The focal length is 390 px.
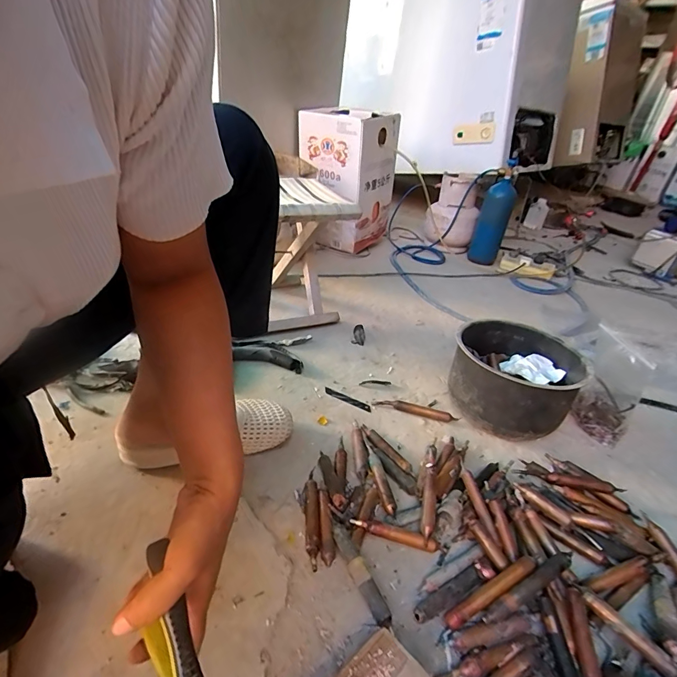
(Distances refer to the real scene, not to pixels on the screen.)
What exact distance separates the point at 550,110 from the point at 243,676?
210.2 cm

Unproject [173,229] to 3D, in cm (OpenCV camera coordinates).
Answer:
(-12.2, -8.1, 28.7)

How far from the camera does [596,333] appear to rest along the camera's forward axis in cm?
95.9

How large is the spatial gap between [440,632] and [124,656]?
0.334 meters

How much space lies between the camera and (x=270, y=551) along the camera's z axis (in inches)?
19.21

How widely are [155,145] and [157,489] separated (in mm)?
475

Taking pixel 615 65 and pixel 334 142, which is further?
pixel 615 65

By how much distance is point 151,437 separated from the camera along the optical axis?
533 millimetres

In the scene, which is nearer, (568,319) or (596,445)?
(596,445)

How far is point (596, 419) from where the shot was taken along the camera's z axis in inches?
28.25

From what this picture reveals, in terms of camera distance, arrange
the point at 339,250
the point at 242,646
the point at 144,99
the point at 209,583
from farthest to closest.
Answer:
the point at 339,250 → the point at 242,646 → the point at 209,583 → the point at 144,99

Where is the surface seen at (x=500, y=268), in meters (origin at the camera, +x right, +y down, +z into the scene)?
(0.600, -0.261, 1.433)

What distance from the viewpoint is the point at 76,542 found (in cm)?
47.4

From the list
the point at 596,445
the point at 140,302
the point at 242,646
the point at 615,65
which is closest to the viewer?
the point at 140,302

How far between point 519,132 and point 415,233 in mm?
605

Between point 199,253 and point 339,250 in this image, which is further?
point 339,250

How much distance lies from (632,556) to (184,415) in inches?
23.30

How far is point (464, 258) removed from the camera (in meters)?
1.441

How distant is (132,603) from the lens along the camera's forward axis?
263 millimetres

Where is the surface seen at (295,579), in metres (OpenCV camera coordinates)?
(-0.052, 0.292, 0.468)

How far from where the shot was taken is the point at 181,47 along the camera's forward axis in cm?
19.1

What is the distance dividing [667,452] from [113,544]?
923mm

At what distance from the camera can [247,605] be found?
434 millimetres
